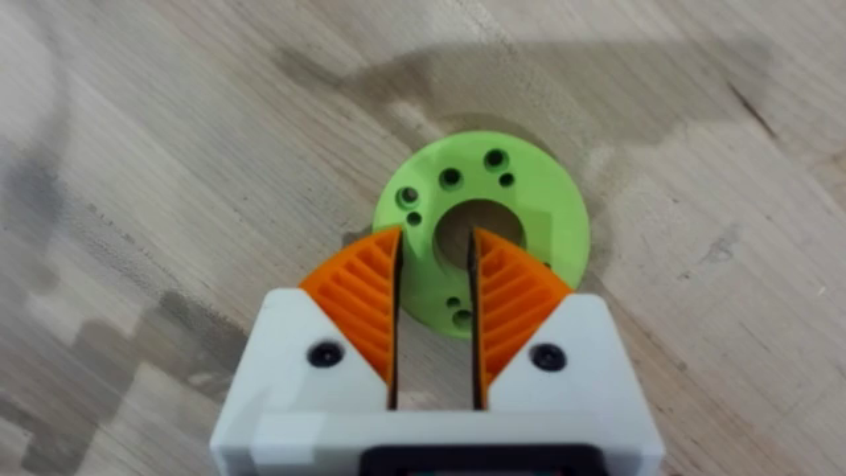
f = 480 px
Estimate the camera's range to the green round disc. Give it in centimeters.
That's 18.8 cm.

